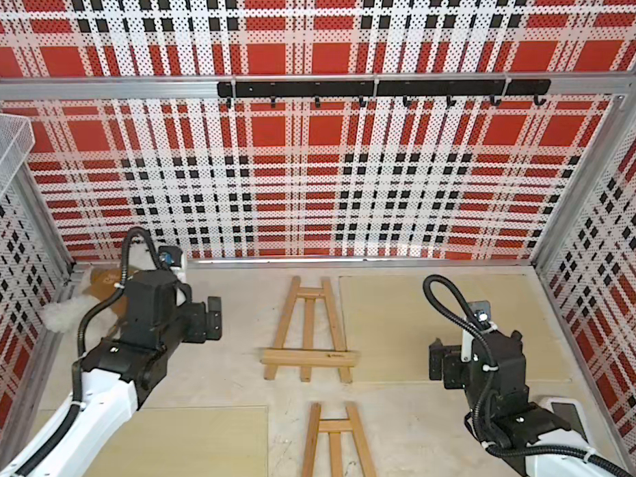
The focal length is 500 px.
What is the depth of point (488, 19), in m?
0.844
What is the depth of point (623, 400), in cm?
98.7
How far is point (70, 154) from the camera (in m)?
1.040
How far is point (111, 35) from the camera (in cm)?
85.6
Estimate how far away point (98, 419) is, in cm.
51.6
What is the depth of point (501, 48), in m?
0.883
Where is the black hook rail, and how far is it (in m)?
(406, 88), 0.901 m
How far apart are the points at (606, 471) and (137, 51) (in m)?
0.934
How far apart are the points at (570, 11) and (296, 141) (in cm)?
51.6
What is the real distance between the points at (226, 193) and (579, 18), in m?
0.728
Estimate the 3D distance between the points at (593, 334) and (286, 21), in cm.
88.9
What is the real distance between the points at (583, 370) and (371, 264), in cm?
54.0
